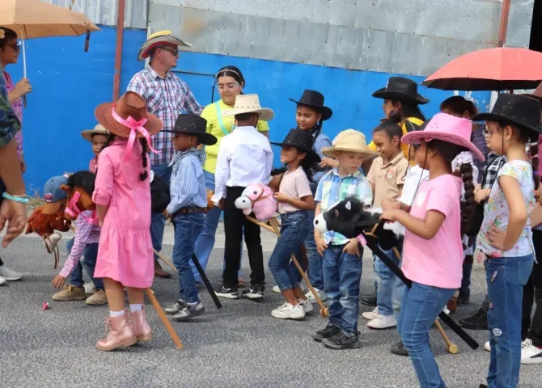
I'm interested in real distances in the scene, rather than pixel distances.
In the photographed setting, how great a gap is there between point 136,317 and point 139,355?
0.31m

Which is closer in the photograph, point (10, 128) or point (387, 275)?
point (10, 128)

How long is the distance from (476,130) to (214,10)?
5.51 metres

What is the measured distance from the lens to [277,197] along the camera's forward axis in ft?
19.9

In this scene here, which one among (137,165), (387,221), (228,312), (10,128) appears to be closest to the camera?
(10,128)

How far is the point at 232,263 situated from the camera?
6.64 metres

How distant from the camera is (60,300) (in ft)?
20.4

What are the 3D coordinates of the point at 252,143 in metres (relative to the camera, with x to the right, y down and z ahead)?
(-0.16, -0.44, 6.40)

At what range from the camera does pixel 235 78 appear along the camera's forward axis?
7.04m

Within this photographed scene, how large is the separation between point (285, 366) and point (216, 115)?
10.0 ft

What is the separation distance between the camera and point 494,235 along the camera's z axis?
165 inches

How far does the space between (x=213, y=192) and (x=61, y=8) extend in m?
2.18

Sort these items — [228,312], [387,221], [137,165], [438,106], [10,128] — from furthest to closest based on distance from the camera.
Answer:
1. [438,106]
2. [228,312]
3. [137,165]
4. [387,221]
5. [10,128]

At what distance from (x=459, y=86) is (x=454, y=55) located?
4929 millimetres

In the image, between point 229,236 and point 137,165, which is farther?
point 229,236

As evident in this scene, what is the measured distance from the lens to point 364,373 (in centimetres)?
482

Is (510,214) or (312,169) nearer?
(510,214)

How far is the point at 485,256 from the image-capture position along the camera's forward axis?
4332 mm

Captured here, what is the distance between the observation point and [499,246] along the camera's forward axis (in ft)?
13.6

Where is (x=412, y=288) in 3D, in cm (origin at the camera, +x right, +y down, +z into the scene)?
(77, 51, 397)

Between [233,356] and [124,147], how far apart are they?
161cm

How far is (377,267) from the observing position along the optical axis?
19.3 feet

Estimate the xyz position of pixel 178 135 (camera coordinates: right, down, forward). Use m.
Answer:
(-0.75, -0.48, 5.94)
